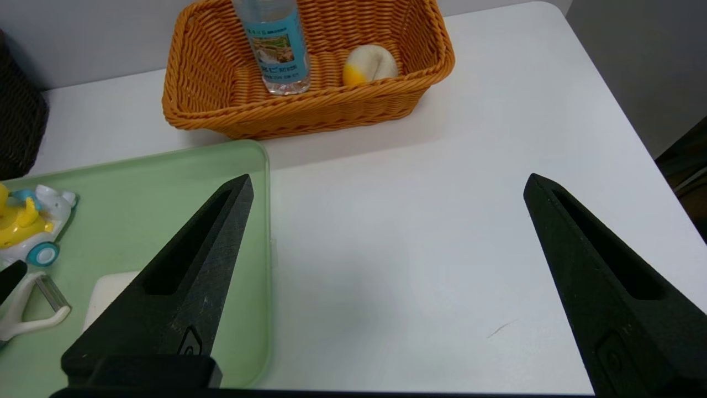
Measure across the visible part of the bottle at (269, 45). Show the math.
True span: about 5.7 cm
Edge pixels: (252, 49), (303, 38)
Apparent span = sqrt((303 - 252)^2 + (49 - 38)^2) = 52 px
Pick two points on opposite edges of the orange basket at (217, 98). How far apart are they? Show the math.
True span: about 29.8 cm
Edge pixels: (167, 69), (451, 69)
Apparent span = 451 - 167 = 284 px
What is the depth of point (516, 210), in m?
0.360
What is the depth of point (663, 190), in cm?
35.3
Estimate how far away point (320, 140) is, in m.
0.428
